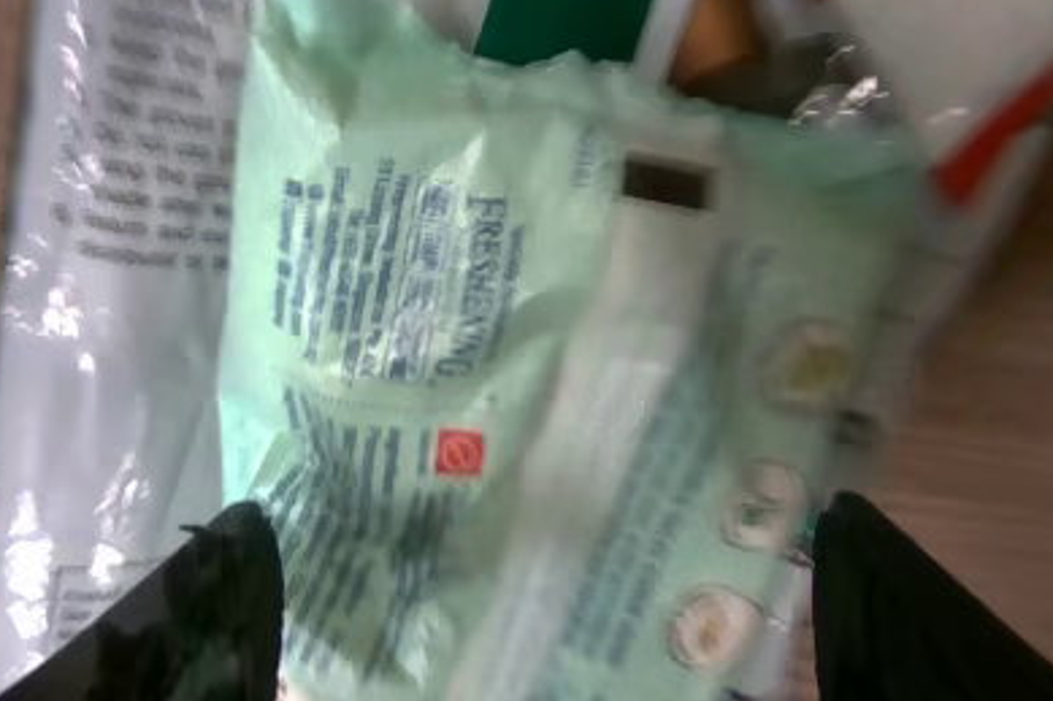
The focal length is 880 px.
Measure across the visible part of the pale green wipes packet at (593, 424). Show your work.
True size ≈ 7.1 cm
Opposite edges: (227, 314), (813, 491)
Apparent size = sqrt((813 - 227)^2 + (491 - 314)^2) = 612 px
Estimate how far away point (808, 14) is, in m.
0.10
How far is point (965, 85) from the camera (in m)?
0.10
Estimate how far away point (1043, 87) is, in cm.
9.9
